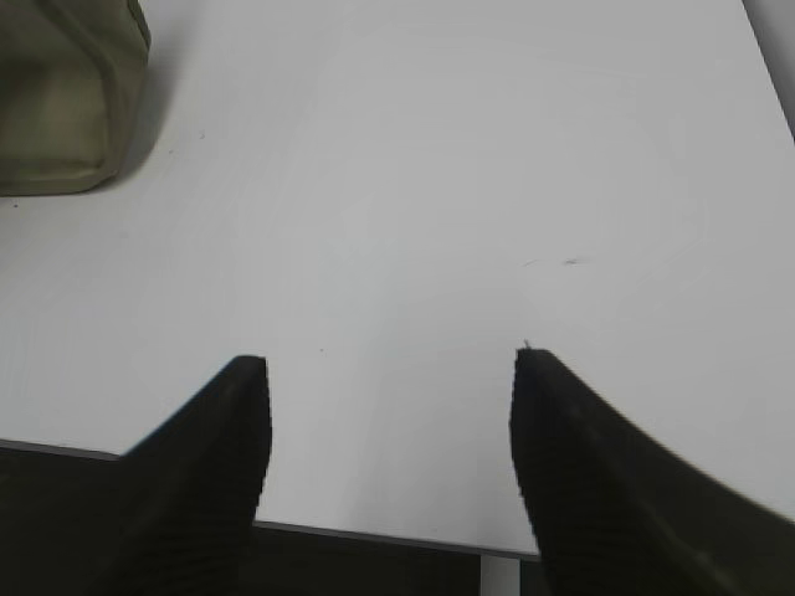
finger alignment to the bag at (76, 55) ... Left by 18.1 centimetres, up by 4.2 centimetres
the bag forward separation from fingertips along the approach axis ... 28.8 centimetres
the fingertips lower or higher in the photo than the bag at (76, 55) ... Lower
